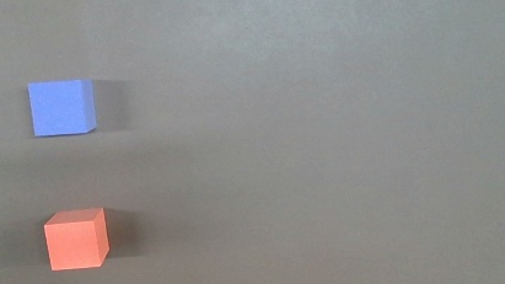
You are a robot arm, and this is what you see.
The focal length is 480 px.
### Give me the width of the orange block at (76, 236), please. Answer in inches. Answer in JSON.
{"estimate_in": 2.8}

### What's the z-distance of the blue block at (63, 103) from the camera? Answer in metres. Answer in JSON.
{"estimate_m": 0.546}

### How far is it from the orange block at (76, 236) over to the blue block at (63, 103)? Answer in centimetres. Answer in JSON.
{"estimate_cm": 16.1}

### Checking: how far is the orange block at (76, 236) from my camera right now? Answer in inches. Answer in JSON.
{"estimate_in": 23.1}

